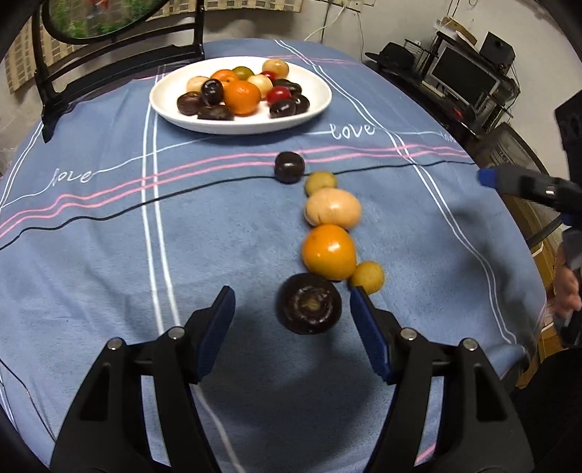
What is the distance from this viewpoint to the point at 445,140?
324mm

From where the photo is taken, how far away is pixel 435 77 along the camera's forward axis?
3.110 feet

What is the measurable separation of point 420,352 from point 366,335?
2.9 centimetres

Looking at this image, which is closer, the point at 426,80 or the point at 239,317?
the point at 239,317

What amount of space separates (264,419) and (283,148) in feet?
0.812

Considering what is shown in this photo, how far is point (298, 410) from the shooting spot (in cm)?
11.3

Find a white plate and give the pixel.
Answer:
(170,108)

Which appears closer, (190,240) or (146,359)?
(146,359)

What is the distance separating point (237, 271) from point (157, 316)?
0.070 meters

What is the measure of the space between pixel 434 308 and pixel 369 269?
8.3 cm

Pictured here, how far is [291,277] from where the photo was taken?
0.149 m

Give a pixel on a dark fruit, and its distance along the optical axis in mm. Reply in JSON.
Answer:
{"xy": [289, 167], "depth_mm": 198}

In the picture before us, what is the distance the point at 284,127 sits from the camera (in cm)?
22.6

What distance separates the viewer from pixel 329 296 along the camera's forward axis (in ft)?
0.466

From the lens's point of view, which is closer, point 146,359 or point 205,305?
point 146,359

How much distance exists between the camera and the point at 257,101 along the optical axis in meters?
0.237

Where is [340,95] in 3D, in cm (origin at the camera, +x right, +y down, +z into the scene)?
(8.4, -23.5, 31.7)

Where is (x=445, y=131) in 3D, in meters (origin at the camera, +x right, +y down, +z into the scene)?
(0.333, -0.224, 0.359)

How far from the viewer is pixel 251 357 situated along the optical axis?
0.130 meters
